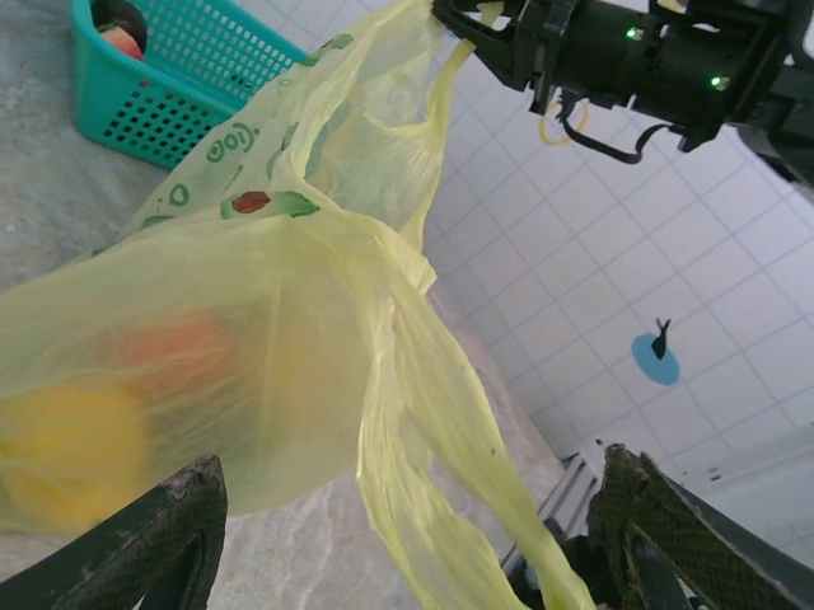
Operator: In a list sorted by increasing x-coordinate, would an object exactly at the image centre come before or after the yellow fruit at 74,454?
Robot: After
Operator: Does the bag at 256,327 come after or before the image centre in a right-to-left scan?
Robot: After
